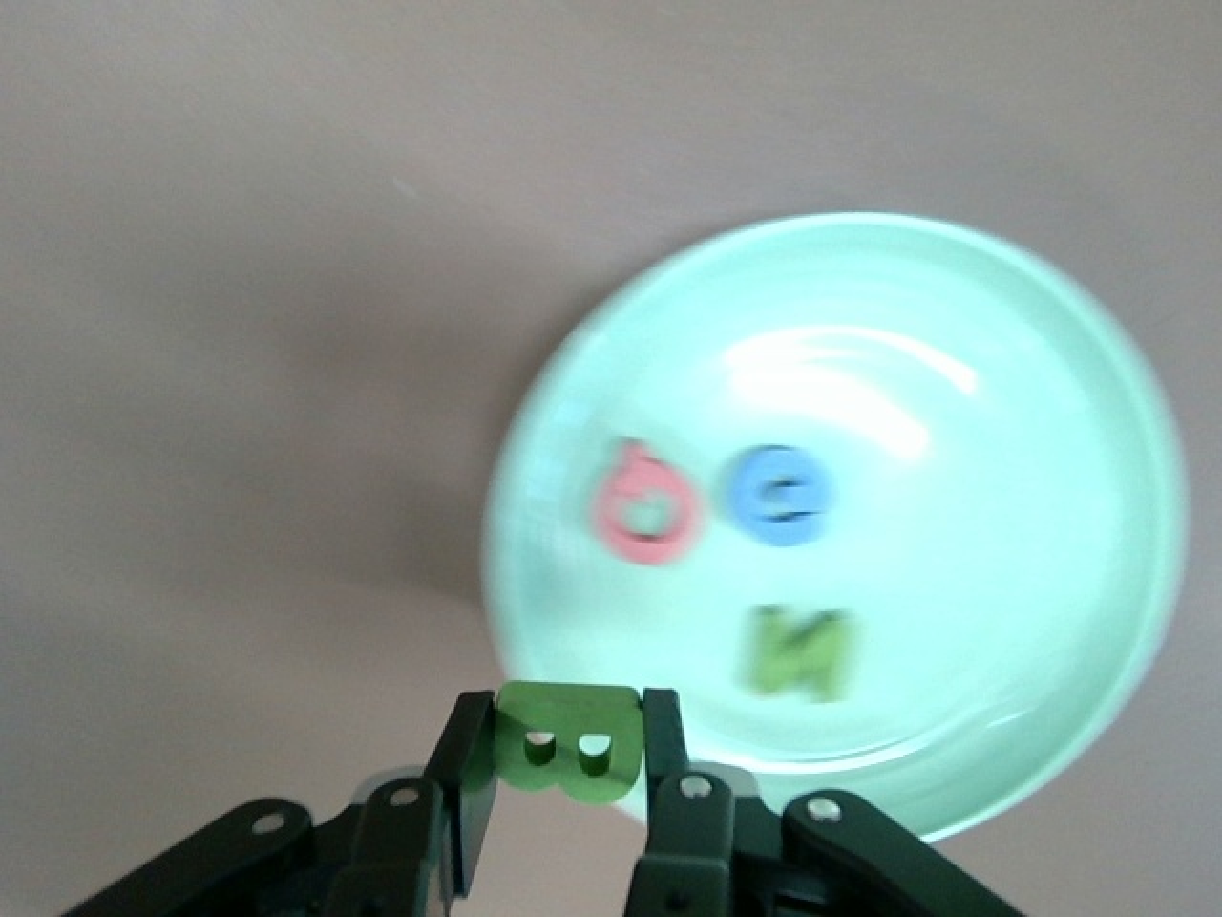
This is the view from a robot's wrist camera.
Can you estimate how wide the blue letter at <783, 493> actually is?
About 3.2 cm
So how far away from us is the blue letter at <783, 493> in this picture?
About 22.6 cm
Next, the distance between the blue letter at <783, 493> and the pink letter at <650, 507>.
About 4.1 cm
